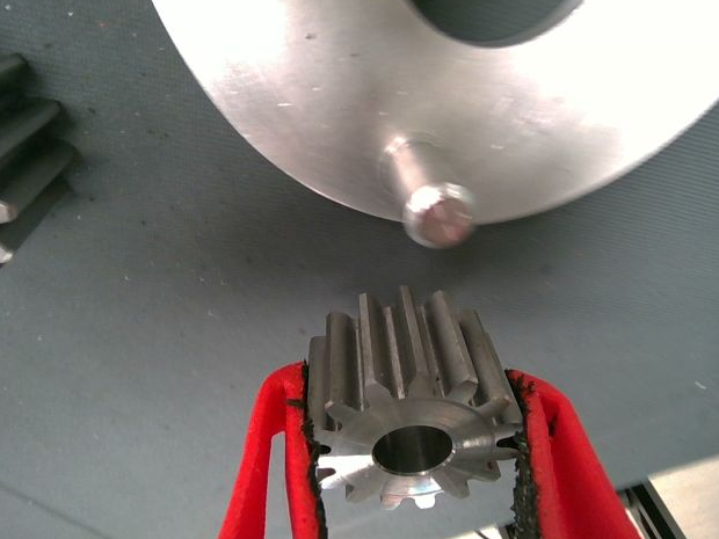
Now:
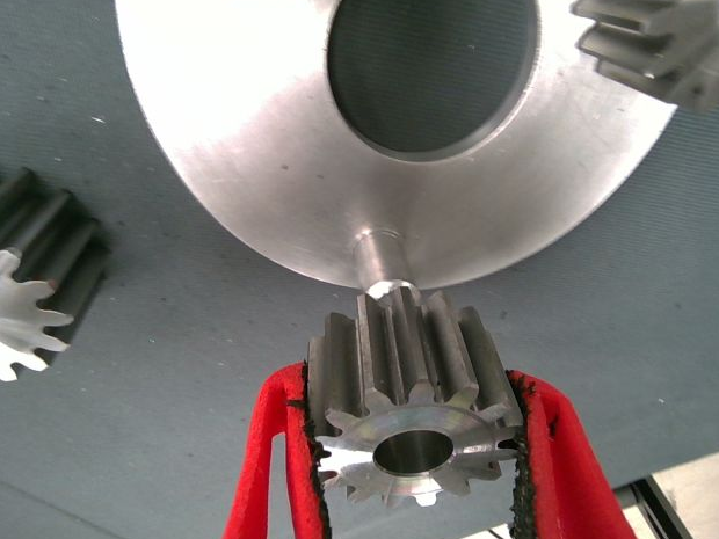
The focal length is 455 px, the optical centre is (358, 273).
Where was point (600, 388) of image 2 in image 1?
[636, 368]
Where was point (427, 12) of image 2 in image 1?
out of view
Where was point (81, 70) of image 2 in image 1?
out of view
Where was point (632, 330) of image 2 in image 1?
[682, 300]
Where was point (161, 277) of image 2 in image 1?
[142, 192]
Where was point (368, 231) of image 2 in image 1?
[404, 139]
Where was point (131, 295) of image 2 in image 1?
[102, 213]
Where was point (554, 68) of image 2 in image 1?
out of view
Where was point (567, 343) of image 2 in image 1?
[610, 311]
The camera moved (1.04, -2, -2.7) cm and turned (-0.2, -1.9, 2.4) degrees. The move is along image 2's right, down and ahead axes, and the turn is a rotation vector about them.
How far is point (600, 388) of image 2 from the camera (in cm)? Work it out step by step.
Match in image 1: (636, 368)
Lens distortion: small
Without the rotation = (636, 368) rotated by (0.2, 1.9, -2.4) degrees = (661, 356)
Shift in x = 661 - 600 = 61 px
Pixels from centre = 661 - 358 = 303 px
Depth = (focal length * move right - pixels from centre * move ahead) / shift = (455 * 1.04 - 303 * (-2.7)) / 61 = (473.2 - (-818.1)) / 61 = 1291.3 / 61 = 21.2 cm
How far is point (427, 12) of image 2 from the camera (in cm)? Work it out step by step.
Match in image 1: out of view, so can't triangulate
Depth by eye: about 10.7 cm
